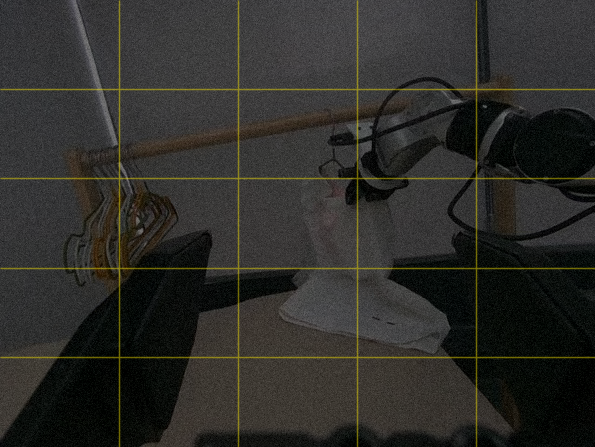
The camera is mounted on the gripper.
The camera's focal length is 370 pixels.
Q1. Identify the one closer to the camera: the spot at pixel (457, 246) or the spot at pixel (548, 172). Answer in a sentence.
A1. The spot at pixel (457, 246) sits closer.

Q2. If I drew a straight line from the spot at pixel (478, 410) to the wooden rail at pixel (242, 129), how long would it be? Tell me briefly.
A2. Somewhere around 49.5 centimetres.

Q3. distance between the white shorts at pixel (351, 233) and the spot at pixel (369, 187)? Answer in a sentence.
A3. The distance is about 11.4 centimetres.

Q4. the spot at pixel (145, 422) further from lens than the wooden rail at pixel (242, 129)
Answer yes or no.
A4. No.

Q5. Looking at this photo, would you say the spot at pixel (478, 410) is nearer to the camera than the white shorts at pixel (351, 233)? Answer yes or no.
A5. Yes.

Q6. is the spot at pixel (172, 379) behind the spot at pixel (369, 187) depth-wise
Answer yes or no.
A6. No.

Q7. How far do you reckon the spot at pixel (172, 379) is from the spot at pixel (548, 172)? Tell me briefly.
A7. 33.5 centimetres or so.

